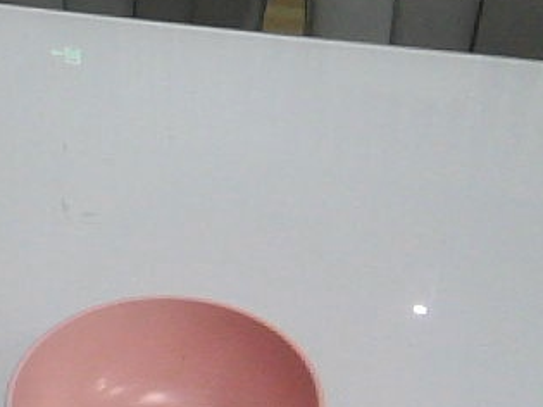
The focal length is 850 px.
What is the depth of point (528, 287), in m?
0.520
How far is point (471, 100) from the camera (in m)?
0.745
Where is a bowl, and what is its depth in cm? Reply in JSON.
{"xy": [166, 373], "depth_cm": 40.9}
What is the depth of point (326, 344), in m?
0.475
